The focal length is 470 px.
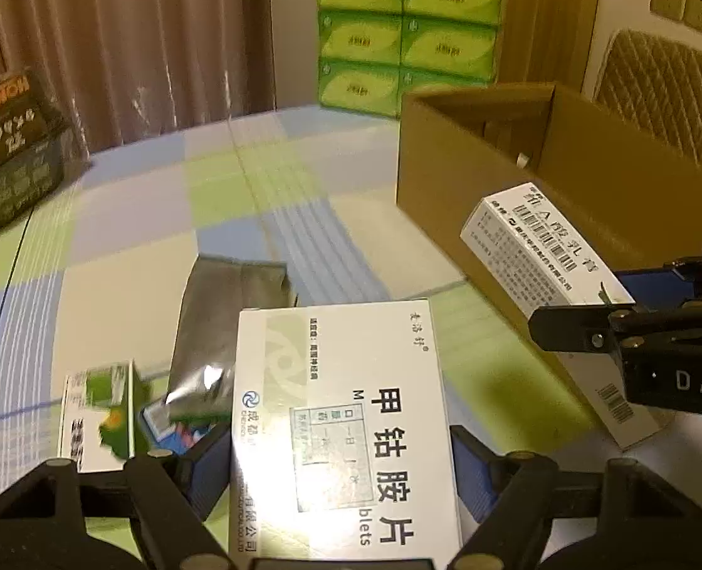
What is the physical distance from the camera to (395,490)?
12.4 centimetres

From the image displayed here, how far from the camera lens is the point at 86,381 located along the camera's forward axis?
0.274 metres

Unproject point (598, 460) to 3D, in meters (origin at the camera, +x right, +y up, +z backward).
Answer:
(0.166, -0.113, -0.266)

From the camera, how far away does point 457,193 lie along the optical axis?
0.374 m

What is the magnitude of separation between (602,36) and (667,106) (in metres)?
0.247

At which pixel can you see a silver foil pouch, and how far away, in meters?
(219, 321), 0.288 meters

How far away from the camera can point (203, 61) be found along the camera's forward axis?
4.277 ft

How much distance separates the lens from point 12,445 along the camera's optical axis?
0.257 m

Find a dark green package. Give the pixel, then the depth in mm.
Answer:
(3, 152), 408 mm

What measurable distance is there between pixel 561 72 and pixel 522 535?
1065 millimetres

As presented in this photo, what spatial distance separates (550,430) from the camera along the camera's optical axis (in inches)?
11.31

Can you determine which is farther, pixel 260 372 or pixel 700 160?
pixel 700 160

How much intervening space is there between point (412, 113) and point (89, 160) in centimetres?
46.9

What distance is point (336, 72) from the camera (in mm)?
653

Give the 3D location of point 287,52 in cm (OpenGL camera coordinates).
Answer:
(-18.1, 68.1, -124.8)

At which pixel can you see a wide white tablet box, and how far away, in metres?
(342, 421), 0.136 metres

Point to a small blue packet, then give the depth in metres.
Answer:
(170, 427), 0.251 metres

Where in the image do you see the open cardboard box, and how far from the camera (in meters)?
(590,183), 0.465 meters

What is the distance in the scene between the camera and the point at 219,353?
10.49 inches

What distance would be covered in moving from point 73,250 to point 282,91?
1122 millimetres

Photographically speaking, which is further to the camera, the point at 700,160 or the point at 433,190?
the point at 700,160

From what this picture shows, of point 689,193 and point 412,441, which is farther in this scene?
point 689,193
